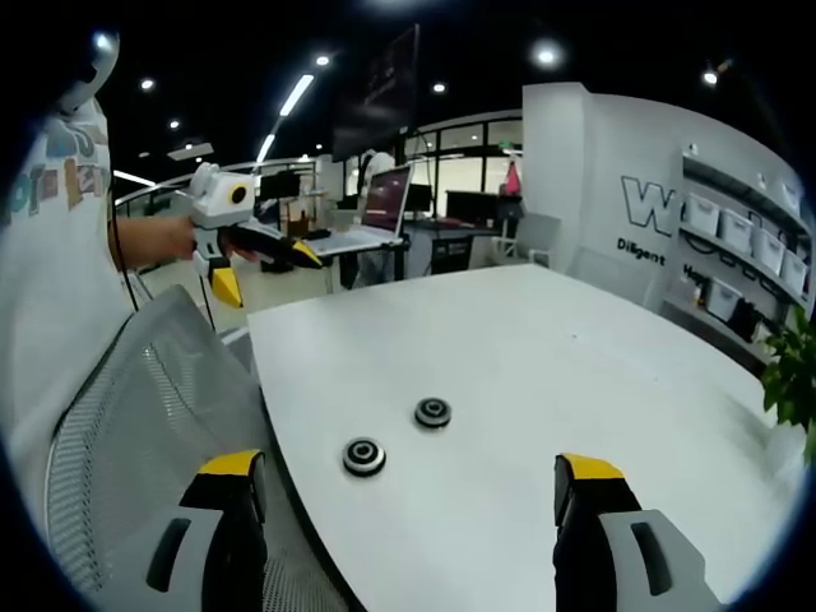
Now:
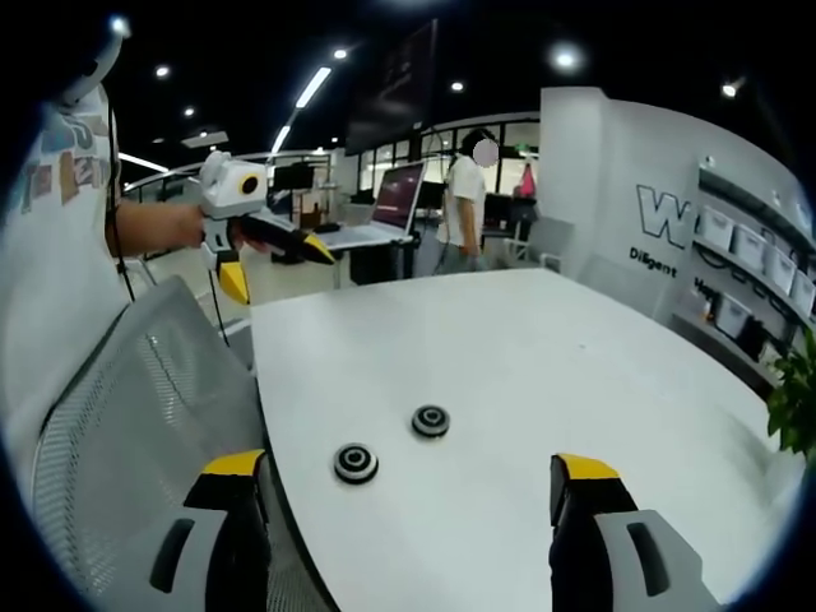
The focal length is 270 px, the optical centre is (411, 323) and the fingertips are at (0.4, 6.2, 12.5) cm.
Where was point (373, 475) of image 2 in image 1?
[380, 467]
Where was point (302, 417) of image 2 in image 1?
[307, 416]
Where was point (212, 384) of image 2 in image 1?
[215, 391]
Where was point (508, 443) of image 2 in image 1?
[508, 432]
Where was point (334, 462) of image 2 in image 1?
[343, 455]
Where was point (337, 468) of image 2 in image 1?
[345, 461]
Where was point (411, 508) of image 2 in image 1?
[419, 497]
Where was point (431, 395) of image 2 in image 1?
[431, 390]
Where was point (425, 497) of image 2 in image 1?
[432, 486]
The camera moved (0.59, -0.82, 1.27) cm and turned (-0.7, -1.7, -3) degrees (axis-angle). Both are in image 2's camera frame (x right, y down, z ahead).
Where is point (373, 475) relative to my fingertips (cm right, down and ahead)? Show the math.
Match in image 1: (380, 467)
Lens distortion: too large to triangulate
Depth ≈ 23.3 cm
Right of the camera ≈ -3.7 cm
Down from the camera ≈ 14.8 cm
Offset = (right, down, depth) − fingertips = (-3.7, 14.8, 23.3) − (0.4, 6.2, 12.5) = (-4.1, 8.6, 10.8) cm
Between the fingers? no
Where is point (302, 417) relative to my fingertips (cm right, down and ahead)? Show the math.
Match in image 1: (307, 416)
Lens distortion: small
Corrected for the turn = (307, 416) rotated by (0.7, 1.7, 3) degrees = (312, 406)
Disparity in y = 406 − 417 = -11 px
Pixels from centre = 406 − 323 = 83 px
Depth = (focal length × move down − pixels from centre × move ahead) / disparity = (270 × (-0.82) − 83 × 1.27) / (-11) = (-221.4 − 105.41) / (-11) = -326.81 / (-11) = 29.7 cm
Right of the camera ≈ -13.2 cm
Down from the camera ≈ 11.4 cm
Offset = (right, down, depth) − fingertips = (-13.2, 11.4, 29.7) − (0.4, 6.2, 12.5) = (-13.6, 5.2, 17.2) cm
Between the fingers? no
